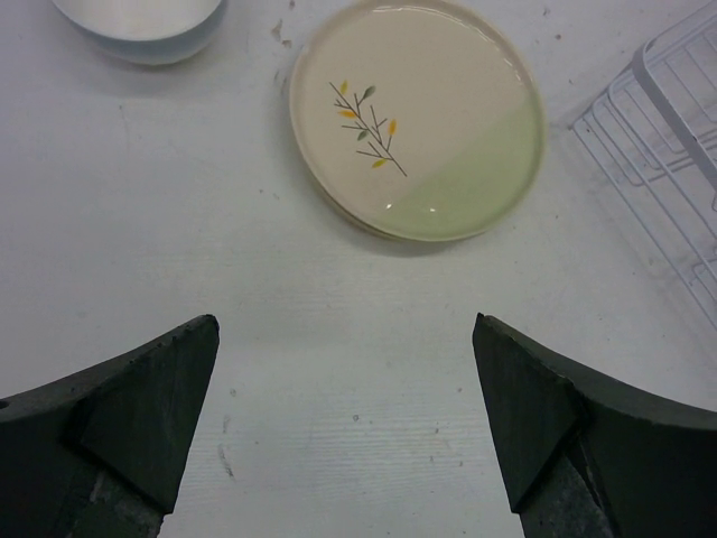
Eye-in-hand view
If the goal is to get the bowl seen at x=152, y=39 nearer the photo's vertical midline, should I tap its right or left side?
left
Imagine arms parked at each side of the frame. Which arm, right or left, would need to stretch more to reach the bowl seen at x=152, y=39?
right
